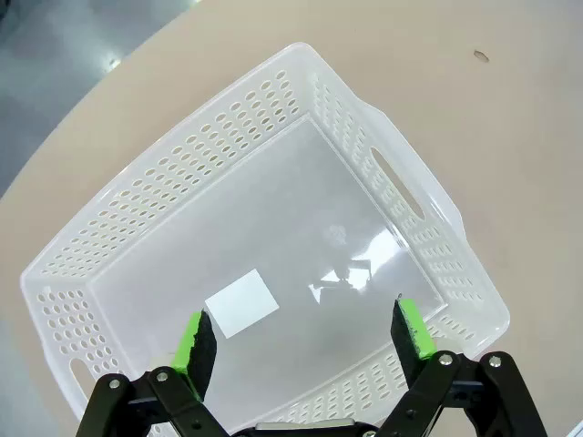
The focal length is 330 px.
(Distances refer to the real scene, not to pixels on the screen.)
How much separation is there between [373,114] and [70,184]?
11.66 inches

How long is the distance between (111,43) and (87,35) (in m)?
0.258

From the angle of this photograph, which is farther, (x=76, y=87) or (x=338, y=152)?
(x=76, y=87)

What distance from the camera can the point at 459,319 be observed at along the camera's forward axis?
0.666 ft

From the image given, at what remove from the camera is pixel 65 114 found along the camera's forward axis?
1.353 metres

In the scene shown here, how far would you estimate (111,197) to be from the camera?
8.13 inches

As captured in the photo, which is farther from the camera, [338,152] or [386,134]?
[338,152]

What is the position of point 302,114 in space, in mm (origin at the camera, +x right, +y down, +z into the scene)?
(9, -88, 256)

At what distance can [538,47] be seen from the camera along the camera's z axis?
232 mm

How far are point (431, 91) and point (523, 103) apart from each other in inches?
3.64

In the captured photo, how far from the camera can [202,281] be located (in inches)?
10.01

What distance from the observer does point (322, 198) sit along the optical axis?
248mm

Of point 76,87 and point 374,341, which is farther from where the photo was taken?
point 76,87

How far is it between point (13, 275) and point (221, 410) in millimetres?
296

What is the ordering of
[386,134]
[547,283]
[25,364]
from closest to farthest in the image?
[386,134], [547,283], [25,364]

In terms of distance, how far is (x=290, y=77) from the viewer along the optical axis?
0.671ft

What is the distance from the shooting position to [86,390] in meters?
0.261

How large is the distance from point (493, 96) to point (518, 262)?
14.3 cm

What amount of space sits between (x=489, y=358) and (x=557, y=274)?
0.662 ft

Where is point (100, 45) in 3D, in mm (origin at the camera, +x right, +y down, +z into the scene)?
(-1021, -948, 1378)

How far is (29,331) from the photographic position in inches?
11.01

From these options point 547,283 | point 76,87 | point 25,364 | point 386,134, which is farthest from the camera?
point 76,87

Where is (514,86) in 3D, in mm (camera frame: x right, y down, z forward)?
(202, -124, 233)
